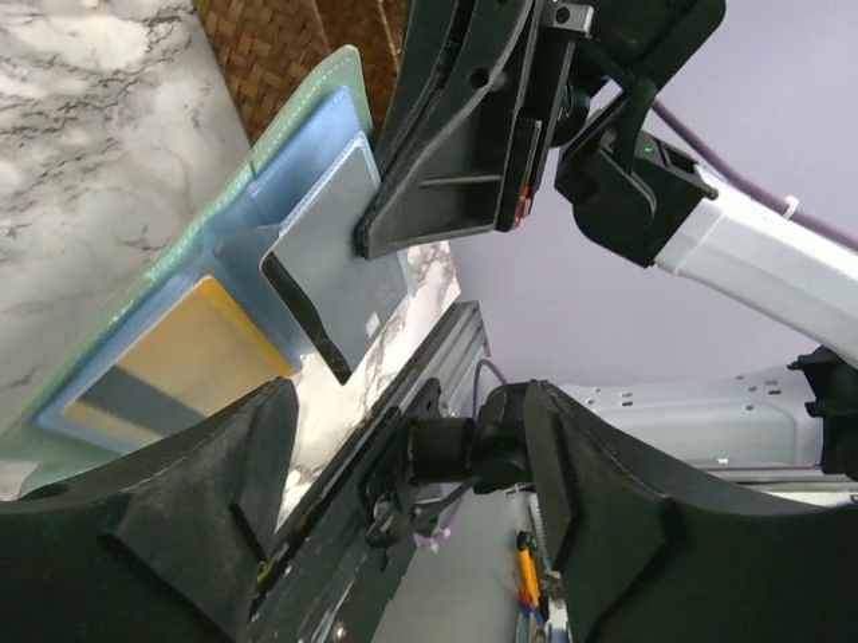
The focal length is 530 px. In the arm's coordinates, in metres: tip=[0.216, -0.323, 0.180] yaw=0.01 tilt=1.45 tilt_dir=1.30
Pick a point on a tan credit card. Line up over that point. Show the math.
Tan credit card: pixel (204, 355)
Going straight down, the gripper lands at: (34, 437)
Gap right in the image ≈ -0.016 m (measured parallel to the ground, though from here the point appears right of the landing spot)
Gap up in the image ≈ 0.016 m
Image right, in the arm's axes = (cos(yaw), sin(yaw)) = (cos(0.01), sin(0.01)) = (1.000, 0.010)
Image up, in the arm's axes = (-sin(yaw), cos(yaw)) = (-0.010, 1.000)
Move = gap right × image right + gap up × image up = -0.016 × (1.000, 0.010) + 0.016 × (-0.010, 1.000) = (-0.016, 0.016) m
New position = tip + move = (0.216, -0.323) + (-0.016, 0.016) = (0.200, -0.307) m
Distance to move = √((-0.016)² + 0.016²) = 0.023 m
Already lined up (within 0.02 m)? 0.023 ≥ 0.02, so no
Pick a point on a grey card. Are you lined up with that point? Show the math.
Grey card: pixel (341, 295)
Going straight down, the gripper lands at: (34, 437)
Gap right in the image ≈ 0.013 m
Gap up in the image ≈ 0.045 m
Image right, in the arm's axes = (cos(yaw), sin(yaw)) = (cos(0.01), sin(0.01)) = (1.000, 0.010)
Image up, in the arm's axes = (-sin(yaw), cos(yaw)) = (-0.010, 1.000)
Move = gap right × image right + gap up × image up = 0.013 × (1.000, 0.010) + 0.045 × (-0.010, 1.000) = (0.013, 0.045) m
New position = tip + move = (0.216, -0.323) + (0.013, 0.045) = (0.229, -0.278) m
Distance to move = √(0.013² + 0.045²) = 0.047 m
Lined up (within 0.02 m)? 0.047 ≥ 0.02, so no
